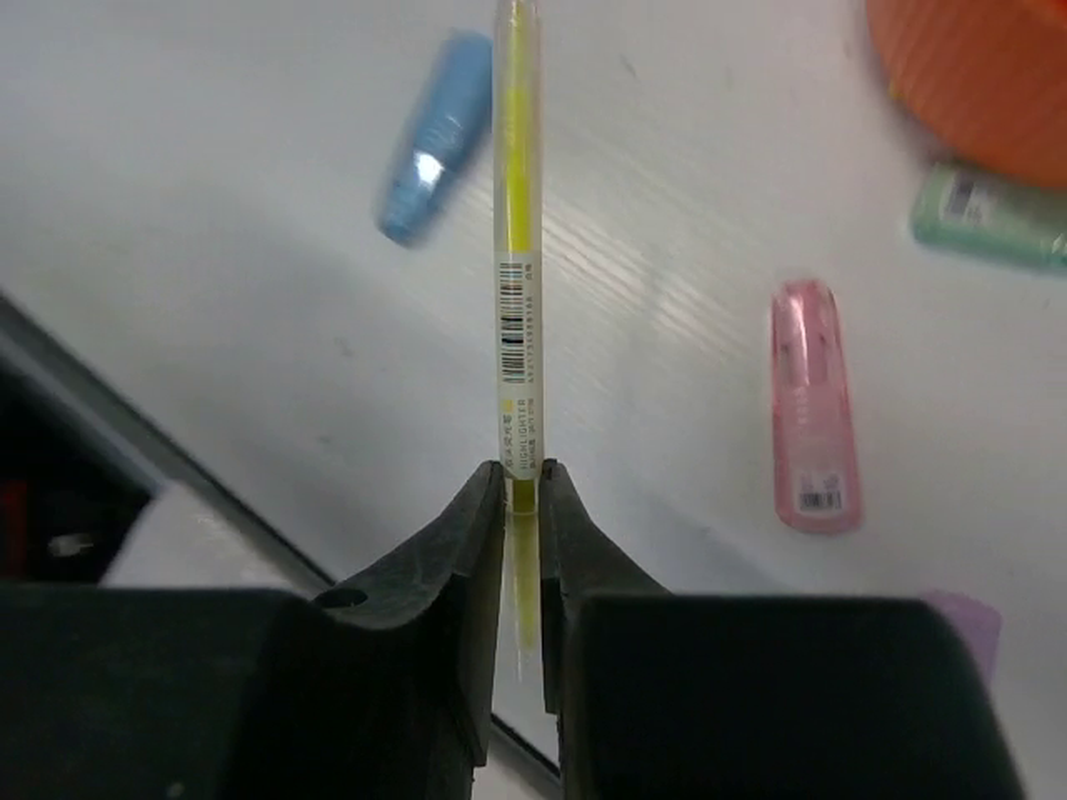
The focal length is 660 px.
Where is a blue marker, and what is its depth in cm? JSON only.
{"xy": [450, 124], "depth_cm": 25.3}
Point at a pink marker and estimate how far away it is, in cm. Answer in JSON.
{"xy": [817, 474], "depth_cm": 22.0}
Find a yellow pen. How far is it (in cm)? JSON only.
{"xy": [509, 207], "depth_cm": 13.0}
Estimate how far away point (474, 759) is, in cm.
7.5
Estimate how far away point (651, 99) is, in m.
0.24
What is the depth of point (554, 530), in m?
0.10
